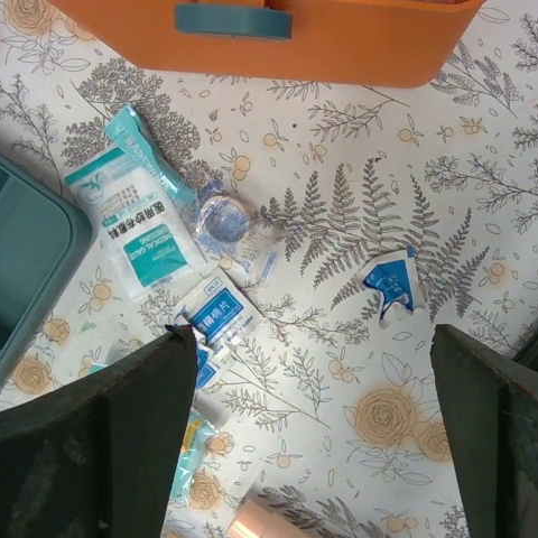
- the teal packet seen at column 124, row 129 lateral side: Left.
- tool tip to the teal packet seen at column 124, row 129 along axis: 19cm.
